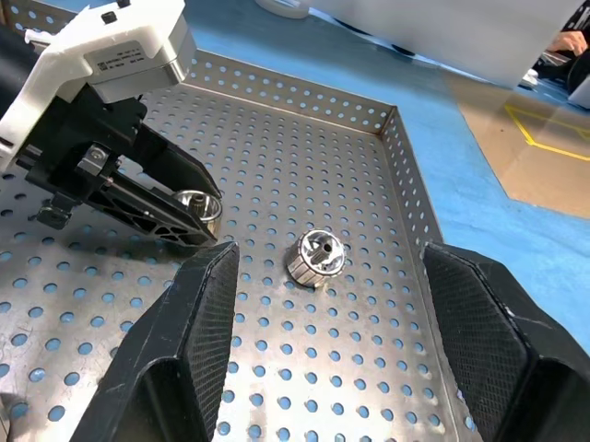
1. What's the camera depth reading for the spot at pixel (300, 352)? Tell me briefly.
Estimated at 20.9 cm.
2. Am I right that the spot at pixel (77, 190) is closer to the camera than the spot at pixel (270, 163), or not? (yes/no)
Yes.
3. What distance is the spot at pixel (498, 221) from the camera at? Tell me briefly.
It's 37.0 cm away.
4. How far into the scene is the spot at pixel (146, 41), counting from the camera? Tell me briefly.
It's roughly 13.5 cm from the lens.
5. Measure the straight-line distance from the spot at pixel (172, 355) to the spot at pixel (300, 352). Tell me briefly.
About 16.1 cm apart.
